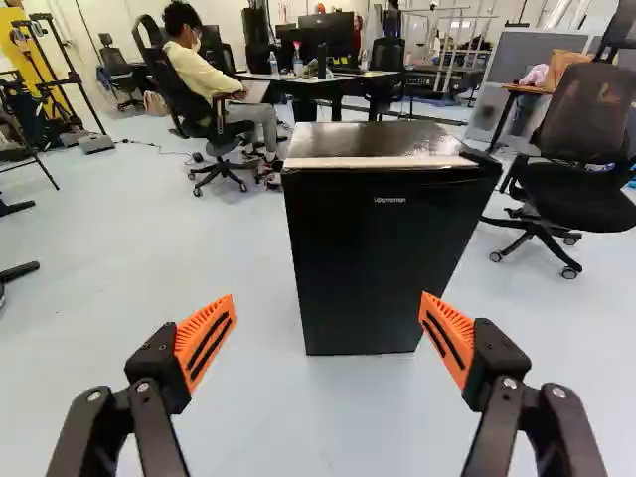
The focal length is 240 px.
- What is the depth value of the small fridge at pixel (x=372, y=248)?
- about 620 millimeters
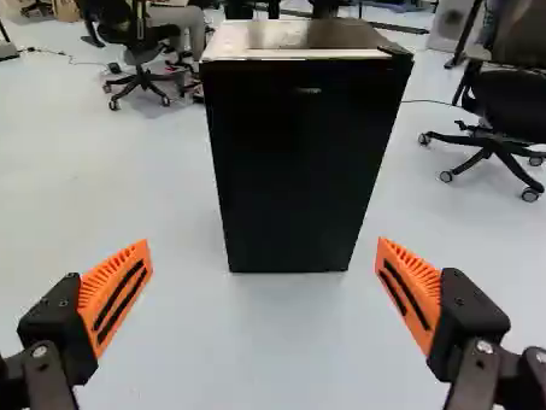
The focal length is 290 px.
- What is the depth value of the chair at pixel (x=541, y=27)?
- about 1278 millimeters
